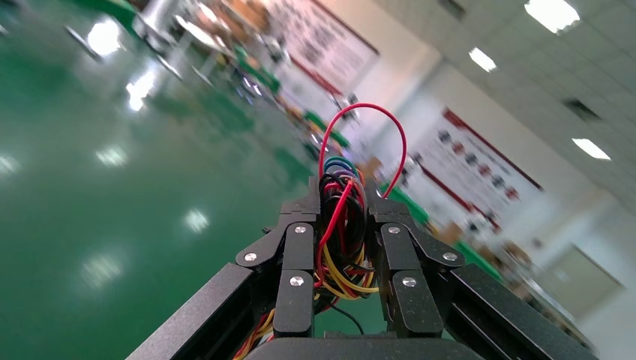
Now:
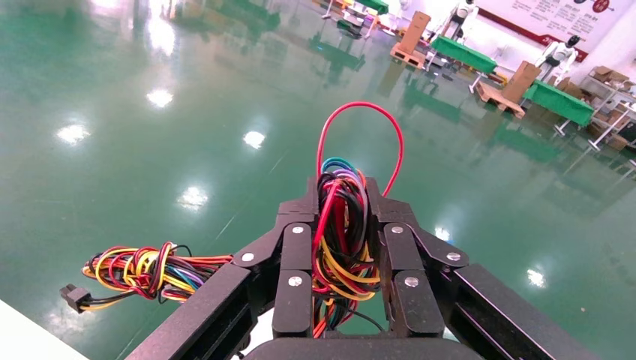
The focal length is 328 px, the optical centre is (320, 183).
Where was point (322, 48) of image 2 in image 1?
[287, 160]
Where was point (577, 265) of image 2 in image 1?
out of view
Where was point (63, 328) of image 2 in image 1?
out of view
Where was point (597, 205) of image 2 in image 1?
out of view
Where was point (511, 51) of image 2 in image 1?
[443, 208]
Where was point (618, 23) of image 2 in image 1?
[523, 212]
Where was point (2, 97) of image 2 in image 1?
out of view
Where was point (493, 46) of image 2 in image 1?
[430, 199]
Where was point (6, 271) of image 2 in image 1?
out of view
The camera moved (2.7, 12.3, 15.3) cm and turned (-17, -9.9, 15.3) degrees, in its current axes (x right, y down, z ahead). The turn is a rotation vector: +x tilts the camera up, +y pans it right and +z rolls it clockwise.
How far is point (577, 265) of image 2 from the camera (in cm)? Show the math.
Same point in image 1: out of view, so can't triangulate
Depth by eye ~ 254.1 cm
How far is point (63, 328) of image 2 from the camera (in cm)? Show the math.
Same point in image 1: out of view, so can't triangulate
Depth by eye ~ 106.6 cm
